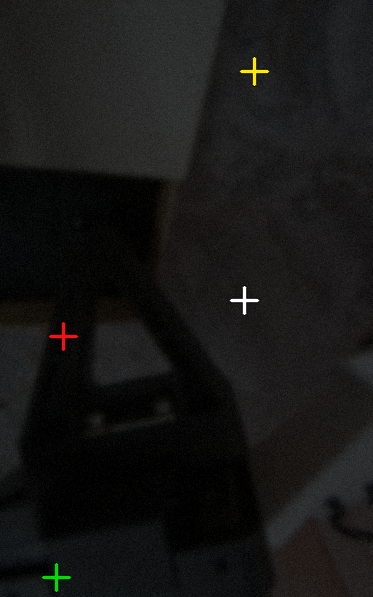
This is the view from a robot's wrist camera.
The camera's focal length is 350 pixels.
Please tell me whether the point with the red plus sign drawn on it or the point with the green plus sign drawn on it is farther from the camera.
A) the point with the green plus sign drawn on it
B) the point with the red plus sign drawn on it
B)
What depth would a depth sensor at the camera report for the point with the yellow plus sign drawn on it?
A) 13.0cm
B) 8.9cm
A)
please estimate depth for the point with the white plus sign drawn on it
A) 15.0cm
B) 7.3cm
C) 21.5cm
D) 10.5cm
C)
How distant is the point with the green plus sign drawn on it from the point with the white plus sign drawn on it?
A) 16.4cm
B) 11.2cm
A)
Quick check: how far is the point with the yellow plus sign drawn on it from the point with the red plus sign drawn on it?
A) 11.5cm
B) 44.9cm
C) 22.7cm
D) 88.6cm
A)
